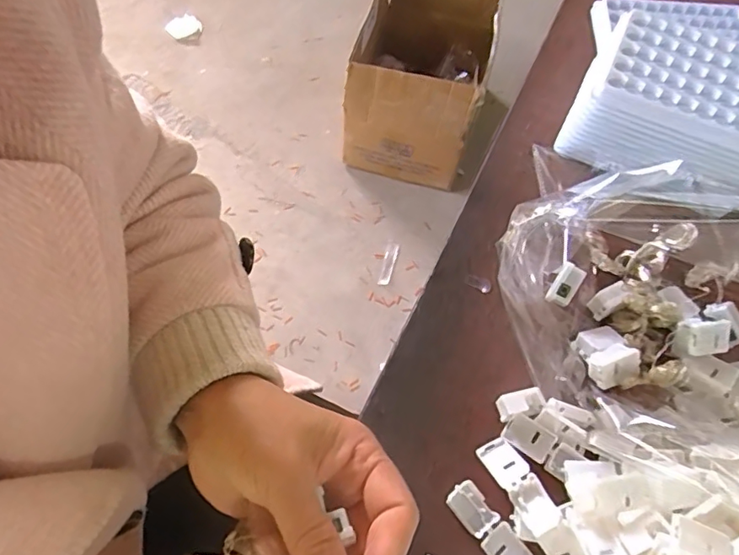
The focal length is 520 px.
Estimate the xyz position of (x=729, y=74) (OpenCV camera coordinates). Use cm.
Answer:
(24.6, -14.0, 37.4)

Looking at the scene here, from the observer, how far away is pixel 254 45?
1.487 m

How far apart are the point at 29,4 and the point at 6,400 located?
15.2 centimetres

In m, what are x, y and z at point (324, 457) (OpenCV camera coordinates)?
(-0.022, 0.084, 0.247)

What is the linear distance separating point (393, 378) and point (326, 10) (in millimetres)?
1449

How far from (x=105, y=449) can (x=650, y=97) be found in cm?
40.5

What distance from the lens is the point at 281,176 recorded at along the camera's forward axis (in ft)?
4.120

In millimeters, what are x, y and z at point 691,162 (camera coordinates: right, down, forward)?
(216, -78, 367)

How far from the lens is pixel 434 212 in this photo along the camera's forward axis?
1253mm

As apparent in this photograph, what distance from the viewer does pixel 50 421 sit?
22.4 cm

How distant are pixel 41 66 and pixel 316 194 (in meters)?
1.050

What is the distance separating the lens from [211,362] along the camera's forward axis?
0.264m

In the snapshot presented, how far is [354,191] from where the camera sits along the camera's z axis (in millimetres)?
1253

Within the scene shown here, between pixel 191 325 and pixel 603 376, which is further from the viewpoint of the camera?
pixel 603 376

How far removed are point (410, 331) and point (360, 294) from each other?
2.615 feet

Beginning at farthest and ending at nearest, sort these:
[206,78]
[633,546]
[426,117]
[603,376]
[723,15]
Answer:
[206,78] > [426,117] > [723,15] > [603,376] > [633,546]

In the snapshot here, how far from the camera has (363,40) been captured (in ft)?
3.638

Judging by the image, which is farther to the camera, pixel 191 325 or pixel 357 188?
pixel 357 188

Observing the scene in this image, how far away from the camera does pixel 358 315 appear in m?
1.115

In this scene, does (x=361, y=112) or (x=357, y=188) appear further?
(x=357, y=188)

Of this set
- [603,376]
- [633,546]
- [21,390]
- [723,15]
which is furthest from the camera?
[723,15]

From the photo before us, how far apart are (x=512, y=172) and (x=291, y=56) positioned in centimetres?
124.4

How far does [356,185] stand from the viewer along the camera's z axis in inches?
49.54
